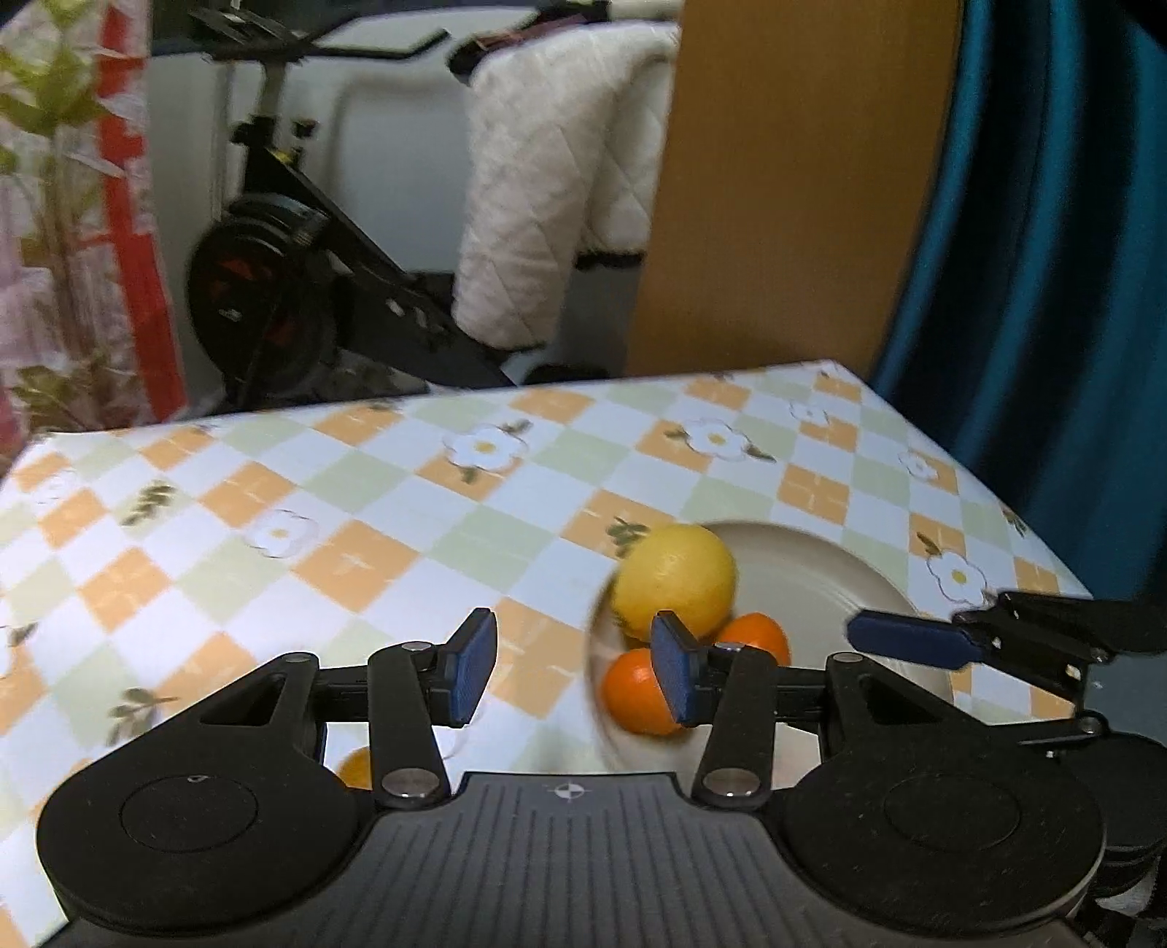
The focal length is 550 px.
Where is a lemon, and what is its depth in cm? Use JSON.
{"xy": [683, 571], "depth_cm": 23.7}
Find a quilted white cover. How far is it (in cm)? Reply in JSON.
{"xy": [569, 113], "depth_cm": 57.7}
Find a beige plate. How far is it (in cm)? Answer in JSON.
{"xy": [796, 577], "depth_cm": 29.7}
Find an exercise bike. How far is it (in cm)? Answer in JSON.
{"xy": [289, 284], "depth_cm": 96.3}
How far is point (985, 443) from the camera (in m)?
0.483
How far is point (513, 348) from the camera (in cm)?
79.8
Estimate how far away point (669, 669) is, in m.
0.123
